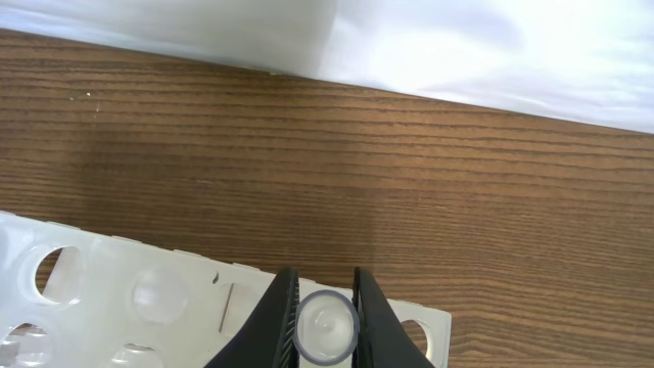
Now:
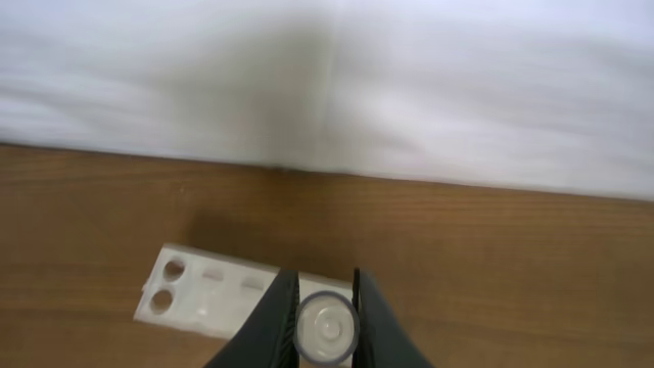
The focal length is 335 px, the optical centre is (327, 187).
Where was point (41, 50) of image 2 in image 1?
out of view
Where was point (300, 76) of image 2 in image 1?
out of view
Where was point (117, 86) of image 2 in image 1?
out of view
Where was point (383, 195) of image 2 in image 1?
[427, 125]
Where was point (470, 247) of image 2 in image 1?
[555, 213]
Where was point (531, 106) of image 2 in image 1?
out of view
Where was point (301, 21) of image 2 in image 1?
out of view
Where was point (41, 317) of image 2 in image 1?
out of view
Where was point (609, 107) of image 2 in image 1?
out of view
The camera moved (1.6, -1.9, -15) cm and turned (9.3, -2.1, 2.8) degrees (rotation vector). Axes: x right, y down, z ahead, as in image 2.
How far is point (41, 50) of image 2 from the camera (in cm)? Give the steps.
Match in image 1: out of view, so can't triangulate
Estimated depth ≈ 25.1 cm
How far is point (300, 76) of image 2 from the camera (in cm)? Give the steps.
Match in image 1: out of view, so can't triangulate
Estimated depth ≈ 26.7 cm
